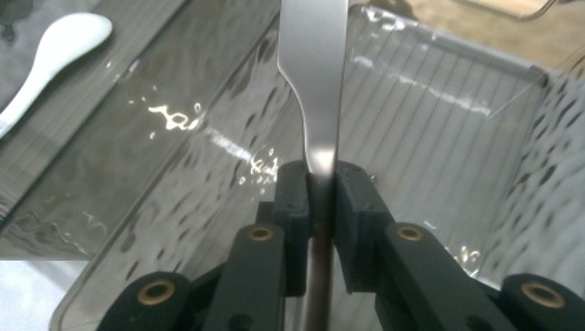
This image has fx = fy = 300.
The camera's distance to the knife located at (x=313, y=83) comes out to 83 mm.
Pixel (x=508, y=166) is at a depth of 187 mm.
As the crow flies, the knife located at (x=313, y=83) to pixel (x=508, y=166) is 168 mm.
Relative to the camera, pixel (x=320, y=208) sits at a depth of 86 mm.
Measured from the camera, pixel (x=62, y=79) is 230 mm away.
Given pixel (x=489, y=228) and pixel (x=315, y=120), the farther one from the lens is pixel (x=489, y=228).
Pixel (x=414, y=40) has a depth from the camera of 221 mm.
From the lens, pixel (x=402, y=166) is about 191 mm away.
